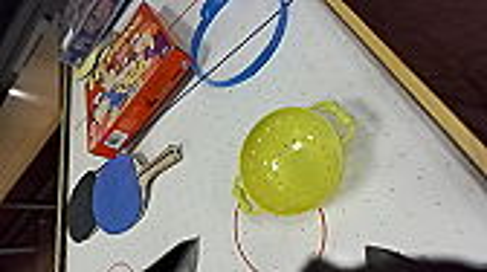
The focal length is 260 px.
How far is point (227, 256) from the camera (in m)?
0.344
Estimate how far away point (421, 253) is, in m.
0.224
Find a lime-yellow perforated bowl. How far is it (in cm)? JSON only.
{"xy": [288, 177], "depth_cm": 31.2}
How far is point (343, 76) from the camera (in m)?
0.315
